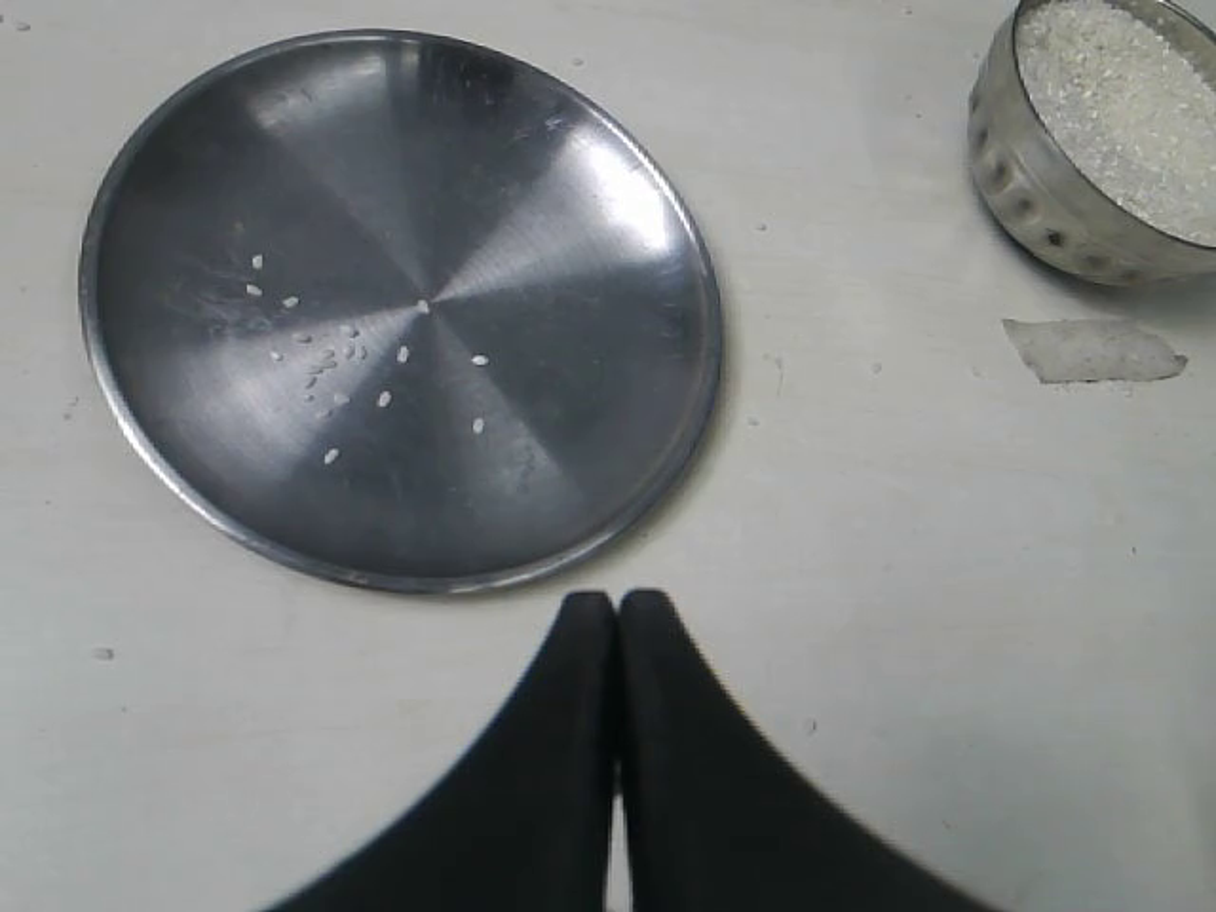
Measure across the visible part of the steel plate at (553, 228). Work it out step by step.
Actual size ≈ 19.9 cm
Edges: (82, 312), (721, 312)
Apparent size = 721 − 82 = 639 px
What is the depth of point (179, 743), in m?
0.241
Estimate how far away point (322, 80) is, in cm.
32.0
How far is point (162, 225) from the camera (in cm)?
28.7
